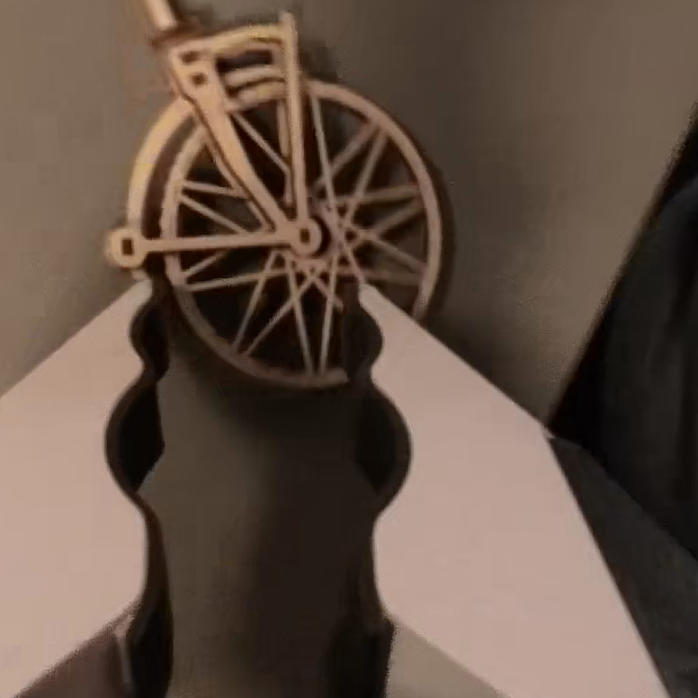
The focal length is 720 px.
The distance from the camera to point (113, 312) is 4.6 in.
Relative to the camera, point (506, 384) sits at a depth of 7.5 in.
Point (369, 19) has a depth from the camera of 6.7 in.
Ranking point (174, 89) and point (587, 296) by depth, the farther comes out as point (587, 296).
